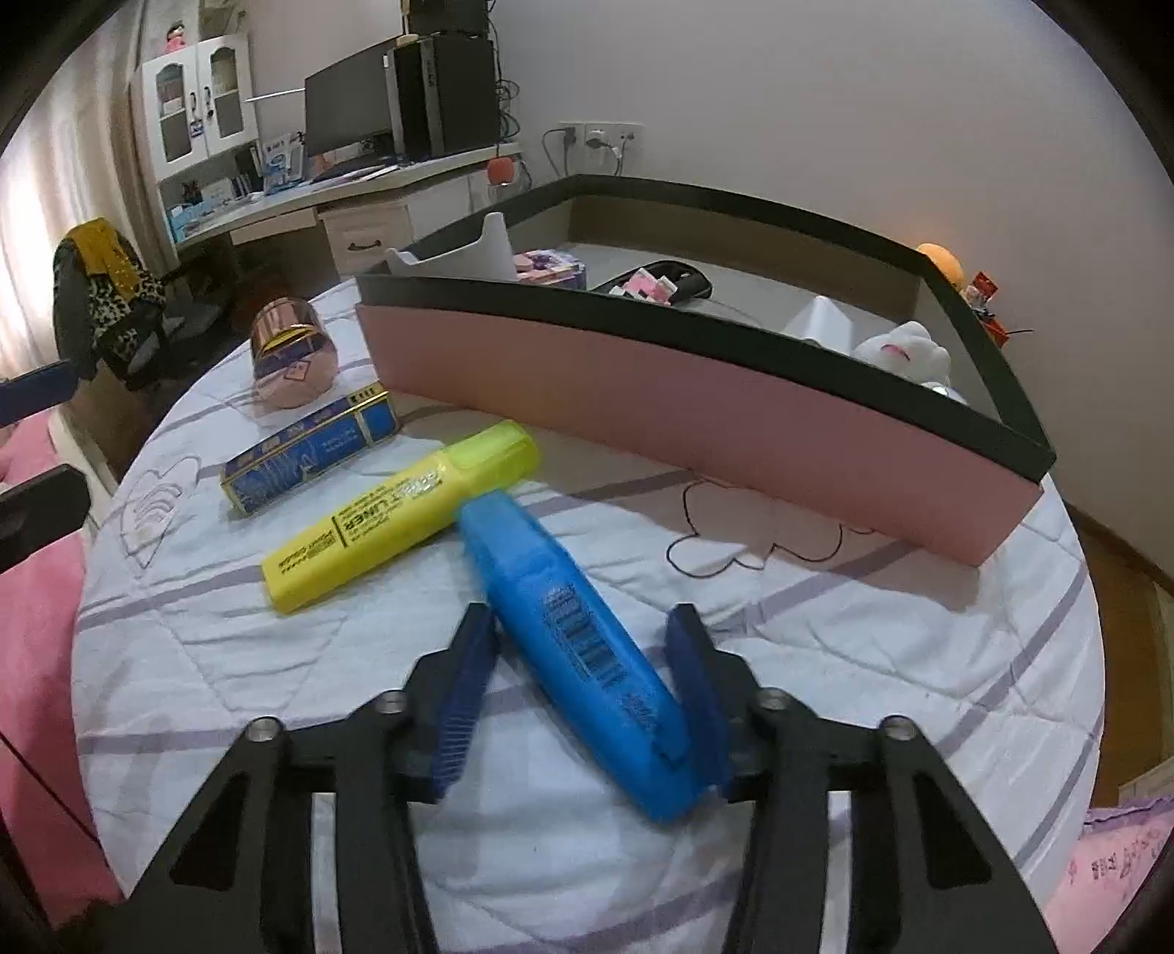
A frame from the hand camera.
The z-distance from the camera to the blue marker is 4.0 inches.
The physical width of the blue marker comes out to 1.0 inches.
